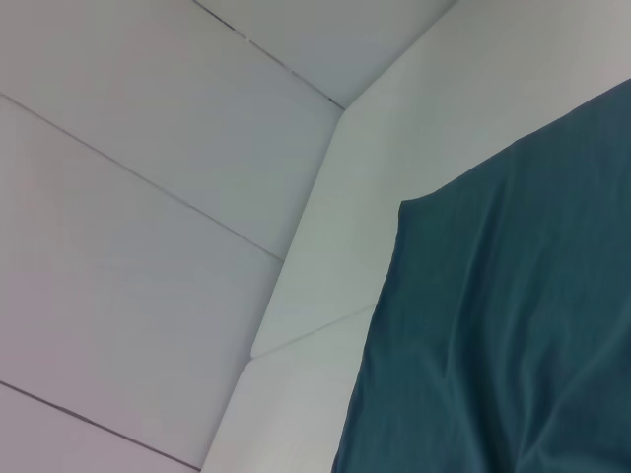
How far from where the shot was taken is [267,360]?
2.963ft

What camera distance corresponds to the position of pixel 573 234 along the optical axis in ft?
1.515

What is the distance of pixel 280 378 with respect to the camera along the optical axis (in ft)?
2.694

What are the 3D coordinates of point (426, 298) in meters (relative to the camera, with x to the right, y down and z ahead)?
(0.105, 0.059, 0.595)

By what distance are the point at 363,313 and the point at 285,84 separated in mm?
656

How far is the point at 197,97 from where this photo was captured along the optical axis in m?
1.093

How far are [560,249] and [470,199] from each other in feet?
0.539

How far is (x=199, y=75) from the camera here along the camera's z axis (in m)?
1.108

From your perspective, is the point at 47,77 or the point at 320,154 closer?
the point at 47,77

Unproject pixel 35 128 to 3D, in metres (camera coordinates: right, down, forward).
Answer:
(-0.440, -0.169, 0.928)

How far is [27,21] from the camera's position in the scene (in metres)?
0.967

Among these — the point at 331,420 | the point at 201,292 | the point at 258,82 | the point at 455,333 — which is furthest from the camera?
the point at 258,82

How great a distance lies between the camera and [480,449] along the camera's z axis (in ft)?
1.375

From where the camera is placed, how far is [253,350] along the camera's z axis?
986 mm

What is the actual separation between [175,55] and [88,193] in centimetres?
31.8

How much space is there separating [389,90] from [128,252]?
54.5cm

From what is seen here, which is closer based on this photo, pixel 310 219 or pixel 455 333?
pixel 455 333

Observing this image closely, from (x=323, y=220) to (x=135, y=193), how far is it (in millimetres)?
315

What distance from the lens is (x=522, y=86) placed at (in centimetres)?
66.6

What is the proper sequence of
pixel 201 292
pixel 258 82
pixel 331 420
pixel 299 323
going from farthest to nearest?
1. pixel 258 82
2. pixel 201 292
3. pixel 299 323
4. pixel 331 420

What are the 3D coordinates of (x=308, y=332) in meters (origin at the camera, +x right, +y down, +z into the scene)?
(-0.018, 0.130, 0.822)

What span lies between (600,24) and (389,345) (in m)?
0.381

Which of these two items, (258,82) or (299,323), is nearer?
(299,323)
